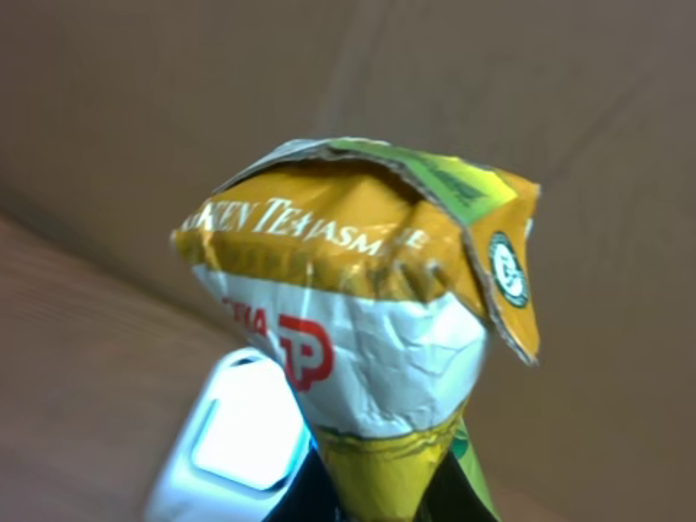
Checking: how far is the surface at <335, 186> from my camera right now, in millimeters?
about 69 mm
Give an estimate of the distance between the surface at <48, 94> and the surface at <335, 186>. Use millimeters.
about 400 mm
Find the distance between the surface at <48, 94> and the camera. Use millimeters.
about 376 mm
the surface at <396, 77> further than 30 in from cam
no
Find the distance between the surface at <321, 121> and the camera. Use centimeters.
about 30.7 cm
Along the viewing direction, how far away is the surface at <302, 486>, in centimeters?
about 6.4 cm
